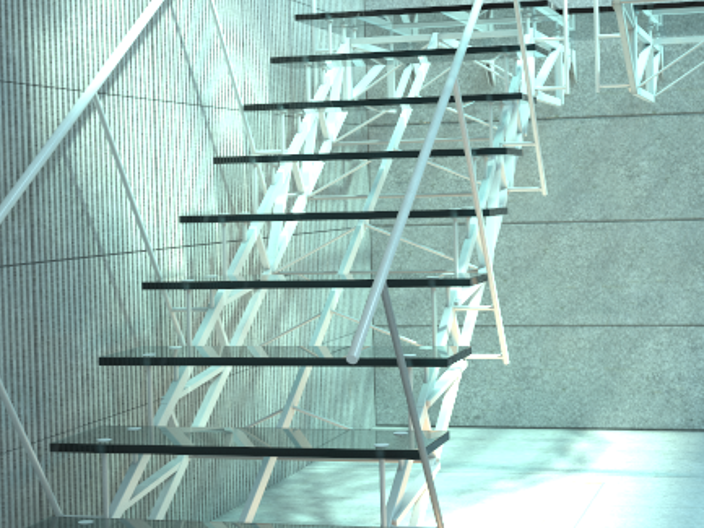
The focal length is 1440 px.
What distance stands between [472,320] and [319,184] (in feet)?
5.17

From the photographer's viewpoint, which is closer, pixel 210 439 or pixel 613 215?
pixel 210 439

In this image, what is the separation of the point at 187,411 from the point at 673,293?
218 cm

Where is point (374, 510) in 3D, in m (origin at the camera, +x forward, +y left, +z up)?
(4.31, -0.07, -0.73)

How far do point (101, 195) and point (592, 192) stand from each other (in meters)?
2.45

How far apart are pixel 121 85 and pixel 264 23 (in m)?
1.07

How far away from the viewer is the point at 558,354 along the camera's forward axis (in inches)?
220

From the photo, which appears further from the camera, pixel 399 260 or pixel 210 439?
pixel 399 260

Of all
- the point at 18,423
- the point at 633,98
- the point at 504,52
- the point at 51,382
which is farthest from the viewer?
the point at 633,98

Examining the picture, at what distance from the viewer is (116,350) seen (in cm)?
370

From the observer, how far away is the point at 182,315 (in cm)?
408

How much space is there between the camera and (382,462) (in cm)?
298

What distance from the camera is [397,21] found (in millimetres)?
4762

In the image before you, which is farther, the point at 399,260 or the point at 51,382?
the point at 399,260

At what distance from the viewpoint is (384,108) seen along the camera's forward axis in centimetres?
424

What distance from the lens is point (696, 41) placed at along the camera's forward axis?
5.02m

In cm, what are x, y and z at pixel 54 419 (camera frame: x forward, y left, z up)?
(339, 69, -36)

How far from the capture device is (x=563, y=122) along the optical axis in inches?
218

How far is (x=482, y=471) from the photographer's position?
4.83 meters

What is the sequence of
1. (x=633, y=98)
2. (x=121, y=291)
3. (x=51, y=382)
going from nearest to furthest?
(x=51, y=382) < (x=121, y=291) < (x=633, y=98)

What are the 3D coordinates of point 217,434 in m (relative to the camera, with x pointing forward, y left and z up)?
(3.19, 0.29, -0.37)

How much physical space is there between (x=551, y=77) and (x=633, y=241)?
2.33 ft

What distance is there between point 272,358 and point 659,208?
2611mm
